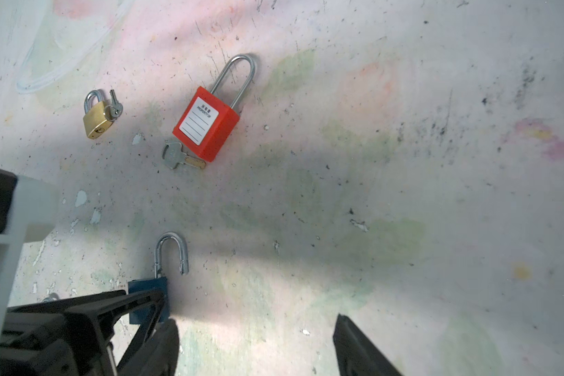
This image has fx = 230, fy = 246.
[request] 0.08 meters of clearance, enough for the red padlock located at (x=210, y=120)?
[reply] yes
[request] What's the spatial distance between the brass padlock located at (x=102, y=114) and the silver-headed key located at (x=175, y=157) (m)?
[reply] 0.114 meters
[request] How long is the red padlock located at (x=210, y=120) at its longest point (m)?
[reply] 0.094 meters
